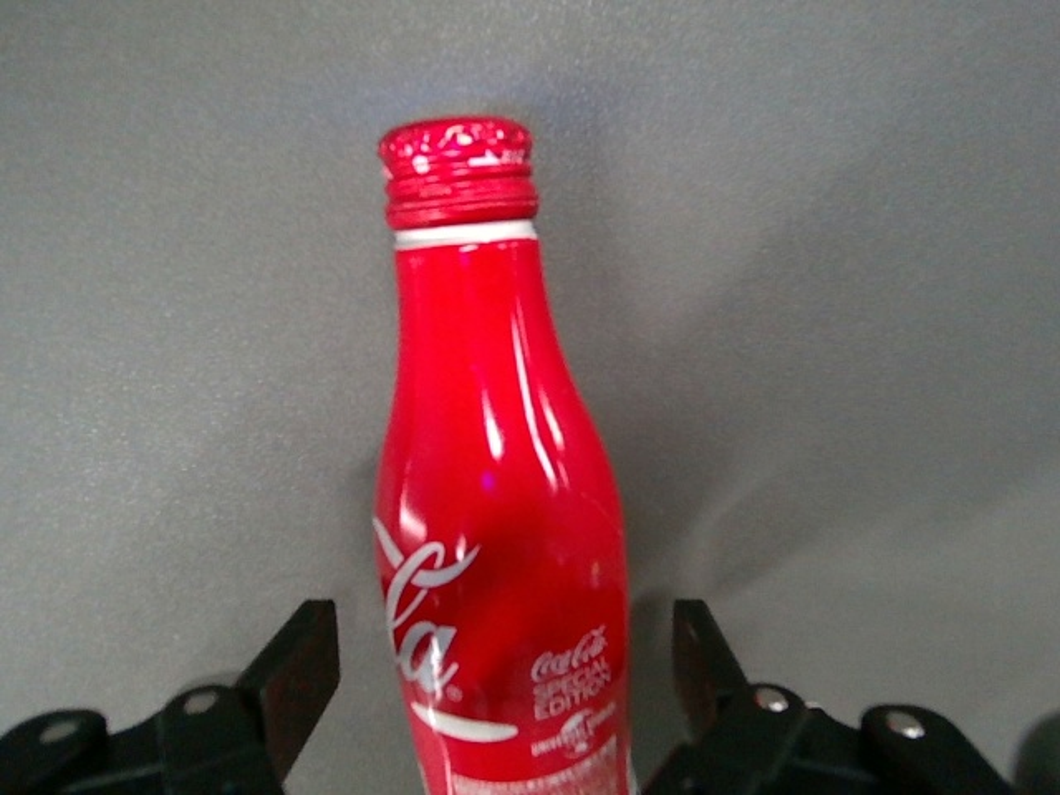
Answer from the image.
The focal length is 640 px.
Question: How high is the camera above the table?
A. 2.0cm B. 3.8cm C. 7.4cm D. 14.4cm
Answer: D.

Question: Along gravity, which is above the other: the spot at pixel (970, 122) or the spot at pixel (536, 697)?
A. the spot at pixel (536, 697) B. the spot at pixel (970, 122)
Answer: A.

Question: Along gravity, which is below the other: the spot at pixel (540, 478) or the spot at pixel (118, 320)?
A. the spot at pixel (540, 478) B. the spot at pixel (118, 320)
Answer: B.

